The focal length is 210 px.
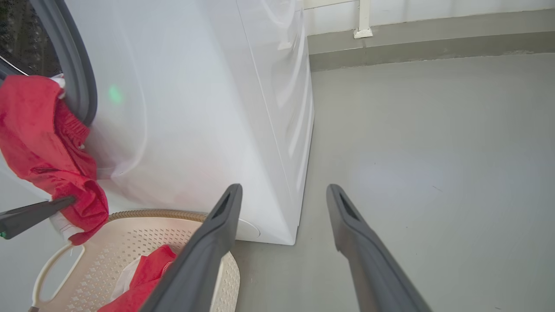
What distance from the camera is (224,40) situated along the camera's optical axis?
157 mm

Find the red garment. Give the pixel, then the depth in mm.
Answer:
[47, 151], 263 mm

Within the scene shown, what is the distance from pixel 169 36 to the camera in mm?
153

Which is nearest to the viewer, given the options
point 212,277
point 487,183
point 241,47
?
point 212,277

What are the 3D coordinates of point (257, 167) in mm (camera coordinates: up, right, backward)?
(7, -24, -252)

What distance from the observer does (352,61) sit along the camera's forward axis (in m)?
0.903

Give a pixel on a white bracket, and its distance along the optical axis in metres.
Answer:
[361,26], 0.922 metres

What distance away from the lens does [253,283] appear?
1.375 feet

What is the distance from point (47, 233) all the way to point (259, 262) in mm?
726

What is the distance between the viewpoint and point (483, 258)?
1.202 feet

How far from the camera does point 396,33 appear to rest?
910 mm

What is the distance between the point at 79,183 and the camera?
0.287 m

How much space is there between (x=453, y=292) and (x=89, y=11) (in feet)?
1.933

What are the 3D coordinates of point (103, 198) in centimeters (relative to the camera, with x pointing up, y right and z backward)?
(-3.7, -26.1, -31.4)

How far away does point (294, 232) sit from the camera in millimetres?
418

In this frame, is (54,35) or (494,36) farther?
(494,36)

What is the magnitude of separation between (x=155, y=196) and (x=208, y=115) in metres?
0.232

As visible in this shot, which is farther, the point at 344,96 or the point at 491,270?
the point at 344,96

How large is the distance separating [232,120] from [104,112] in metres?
0.179
